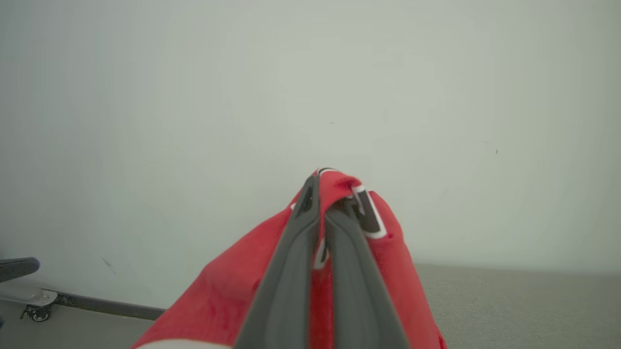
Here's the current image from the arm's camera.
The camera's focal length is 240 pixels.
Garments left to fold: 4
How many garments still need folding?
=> 4 garments
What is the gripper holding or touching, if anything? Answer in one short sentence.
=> The gripper is pinching a piece of red cloth.
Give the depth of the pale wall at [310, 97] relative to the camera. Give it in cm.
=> That's 44.4 centimetres.
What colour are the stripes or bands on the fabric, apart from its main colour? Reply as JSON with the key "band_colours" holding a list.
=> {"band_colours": ["black", "white"]}
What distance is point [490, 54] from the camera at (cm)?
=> 40.7 centimetres.
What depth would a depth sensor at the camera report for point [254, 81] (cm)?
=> The depth is 43.9 centimetres.
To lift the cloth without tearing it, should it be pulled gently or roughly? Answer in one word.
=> Gently
